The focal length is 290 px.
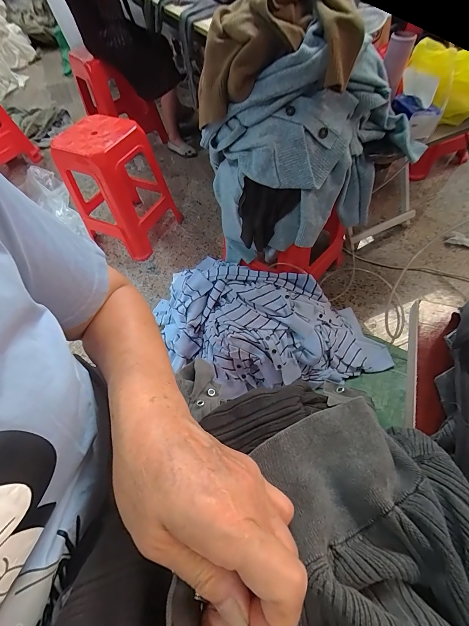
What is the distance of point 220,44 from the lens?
23.96 inches

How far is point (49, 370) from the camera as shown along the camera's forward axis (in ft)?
0.617

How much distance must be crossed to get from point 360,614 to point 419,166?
1.565 m

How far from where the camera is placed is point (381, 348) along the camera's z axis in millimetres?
1003

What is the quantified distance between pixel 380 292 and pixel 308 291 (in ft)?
1.153

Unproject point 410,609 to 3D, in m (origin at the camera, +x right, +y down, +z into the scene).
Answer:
(0.100, 0.168, 0.163)

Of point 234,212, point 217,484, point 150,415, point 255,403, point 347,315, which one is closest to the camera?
point 217,484

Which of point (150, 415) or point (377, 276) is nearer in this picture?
point (150, 415)

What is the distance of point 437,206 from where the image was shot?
129.2 cm

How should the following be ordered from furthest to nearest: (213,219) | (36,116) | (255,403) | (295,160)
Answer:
(36,116), (213,219), (295,160), (255,403)

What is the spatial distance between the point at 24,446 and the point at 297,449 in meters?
0.183

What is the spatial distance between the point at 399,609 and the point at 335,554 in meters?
0.039

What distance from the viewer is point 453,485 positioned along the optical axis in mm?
208

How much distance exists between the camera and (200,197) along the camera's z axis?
1.491 metres

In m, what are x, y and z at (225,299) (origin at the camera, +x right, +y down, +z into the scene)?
(-0.030, -0.044, 0.960)

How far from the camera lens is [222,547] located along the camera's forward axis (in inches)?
5.29

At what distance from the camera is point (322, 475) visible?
0.220 metres

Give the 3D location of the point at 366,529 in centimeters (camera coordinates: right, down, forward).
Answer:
(9.0, 14.6, 19.5)

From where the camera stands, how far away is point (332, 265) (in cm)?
120.7

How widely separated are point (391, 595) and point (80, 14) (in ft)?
6.065

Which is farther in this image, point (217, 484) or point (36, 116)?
point (36, 116)

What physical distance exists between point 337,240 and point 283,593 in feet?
3.558

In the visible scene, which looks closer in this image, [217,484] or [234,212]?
[217,484]
